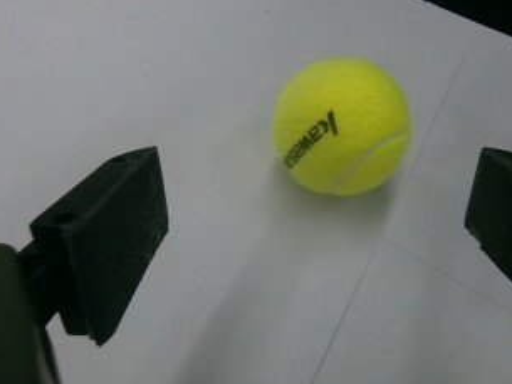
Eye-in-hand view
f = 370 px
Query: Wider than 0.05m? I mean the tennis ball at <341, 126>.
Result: yes
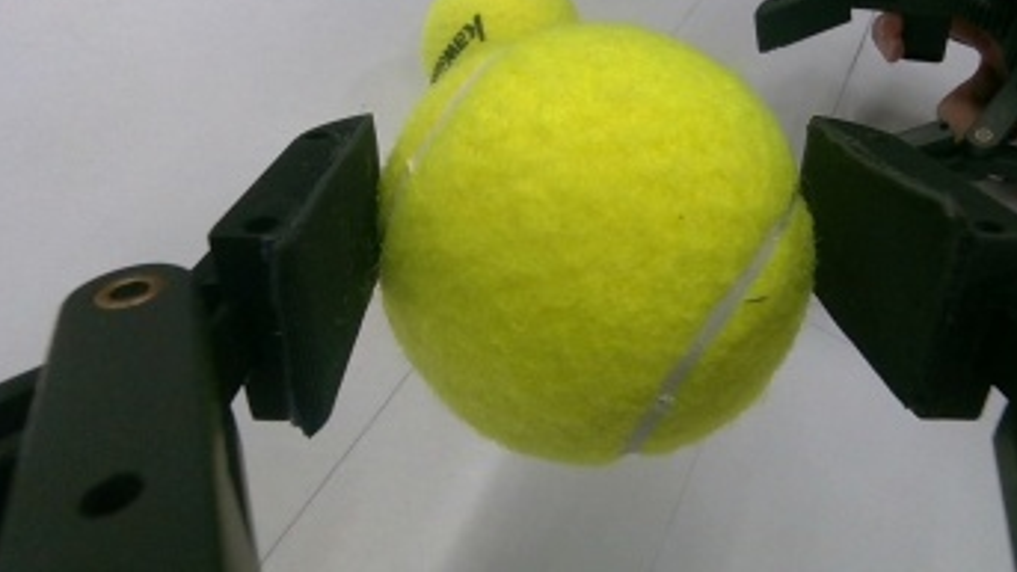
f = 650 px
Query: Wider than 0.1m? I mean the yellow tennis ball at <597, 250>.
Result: no
